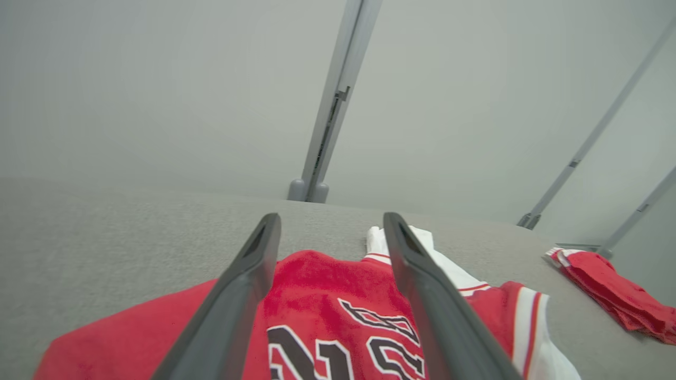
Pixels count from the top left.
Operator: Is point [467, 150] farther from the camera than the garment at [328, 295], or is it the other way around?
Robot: Point [467, 150].
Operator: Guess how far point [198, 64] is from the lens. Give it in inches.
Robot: ~19.4 in.
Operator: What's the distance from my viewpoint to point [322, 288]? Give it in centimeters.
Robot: ~21.6 cm.
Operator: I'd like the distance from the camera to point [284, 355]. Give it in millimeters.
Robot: ~156 mm.
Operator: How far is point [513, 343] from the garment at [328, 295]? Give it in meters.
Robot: ~0.130 m.
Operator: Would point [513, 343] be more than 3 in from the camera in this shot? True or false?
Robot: True.
